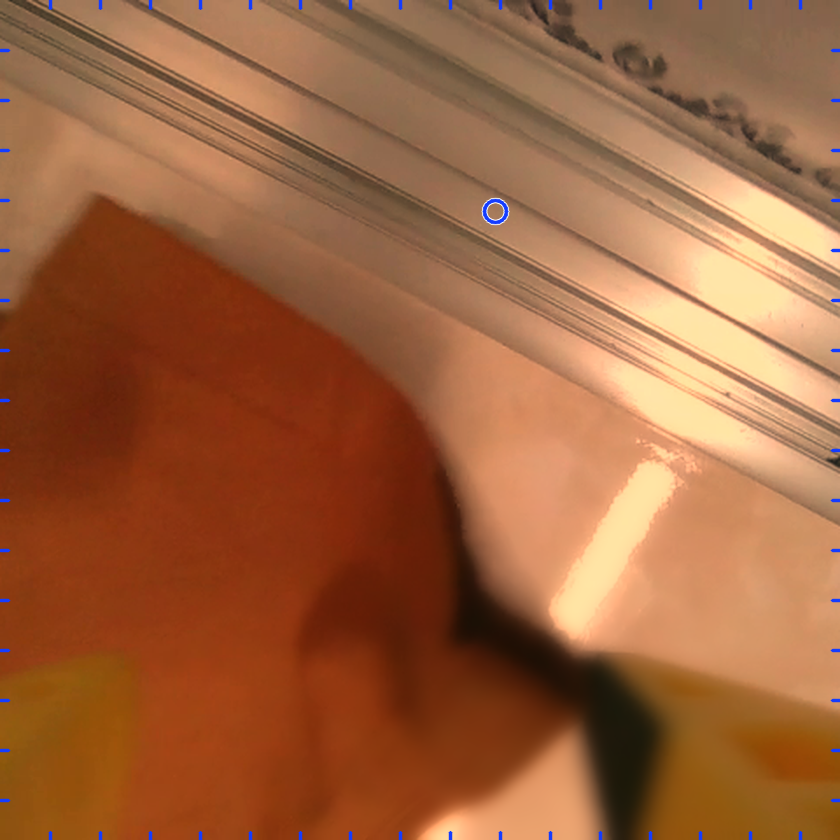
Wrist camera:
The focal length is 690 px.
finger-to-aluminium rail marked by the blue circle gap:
11 centimetres
